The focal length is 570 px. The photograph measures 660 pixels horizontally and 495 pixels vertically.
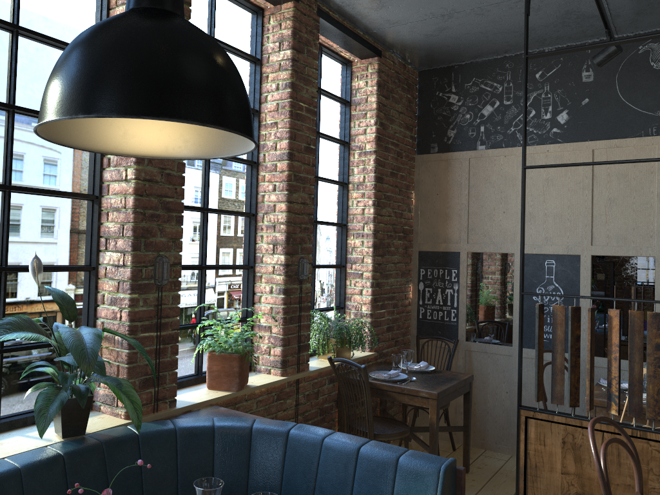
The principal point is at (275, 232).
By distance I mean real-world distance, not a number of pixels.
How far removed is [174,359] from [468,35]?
11.0 feet

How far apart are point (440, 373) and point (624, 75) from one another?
2.64m

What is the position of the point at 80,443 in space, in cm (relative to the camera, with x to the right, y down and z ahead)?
(-77, 83, 225)

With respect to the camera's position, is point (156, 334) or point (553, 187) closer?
point (156, 334)

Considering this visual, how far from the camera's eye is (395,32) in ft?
14.4

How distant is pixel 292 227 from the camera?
3623 millimetres

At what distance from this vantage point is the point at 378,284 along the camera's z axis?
4622mm

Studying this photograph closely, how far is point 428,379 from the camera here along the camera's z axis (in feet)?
13.3

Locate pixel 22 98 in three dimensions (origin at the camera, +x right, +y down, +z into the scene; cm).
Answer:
(-110, -58, 247)

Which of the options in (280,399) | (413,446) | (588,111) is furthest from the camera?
(413,446)

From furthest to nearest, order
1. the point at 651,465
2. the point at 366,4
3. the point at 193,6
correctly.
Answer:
the point at 366,4, the point at 193,6, the point at 651,465

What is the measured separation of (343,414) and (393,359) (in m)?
0.57

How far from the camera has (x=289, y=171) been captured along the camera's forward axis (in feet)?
11.8

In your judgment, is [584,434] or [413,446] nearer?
[584,434]

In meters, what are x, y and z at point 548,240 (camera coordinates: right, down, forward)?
(2.18, 0.06, 4.53)

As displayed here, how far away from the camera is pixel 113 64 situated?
1.16m

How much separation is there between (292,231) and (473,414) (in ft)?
8.23

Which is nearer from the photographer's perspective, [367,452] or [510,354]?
[367,452]

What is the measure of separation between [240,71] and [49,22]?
53.2 inches

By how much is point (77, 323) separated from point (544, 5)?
11.7ft

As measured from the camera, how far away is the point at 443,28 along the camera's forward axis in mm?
4282

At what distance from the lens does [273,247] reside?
3.64 metres

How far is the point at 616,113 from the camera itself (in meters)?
4.31
